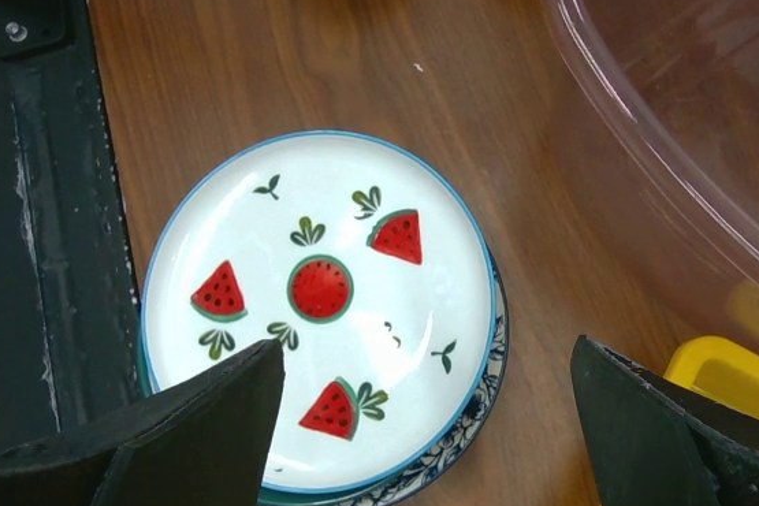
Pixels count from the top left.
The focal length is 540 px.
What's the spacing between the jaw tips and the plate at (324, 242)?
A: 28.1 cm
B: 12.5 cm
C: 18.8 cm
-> C
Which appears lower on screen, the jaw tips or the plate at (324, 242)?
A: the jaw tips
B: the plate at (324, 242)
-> A
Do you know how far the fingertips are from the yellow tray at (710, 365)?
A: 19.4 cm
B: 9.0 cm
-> A
